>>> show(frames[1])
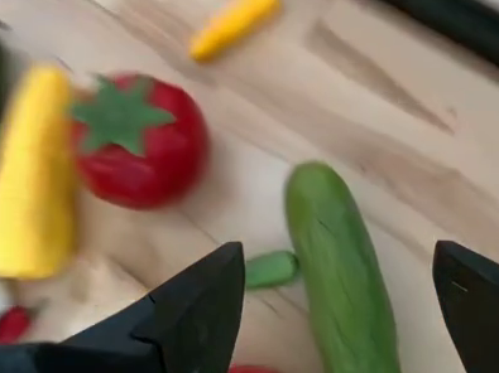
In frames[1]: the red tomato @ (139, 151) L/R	Left
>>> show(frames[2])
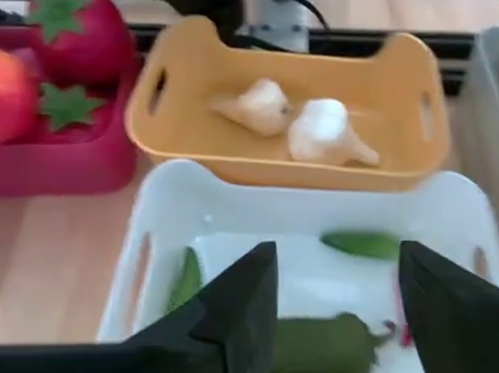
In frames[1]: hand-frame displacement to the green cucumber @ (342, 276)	8 millimetres right, 46 millimetres down, 66 millimetres forward
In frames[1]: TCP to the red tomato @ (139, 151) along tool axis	79 millimetres
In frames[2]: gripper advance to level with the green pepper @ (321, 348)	87 millimetres
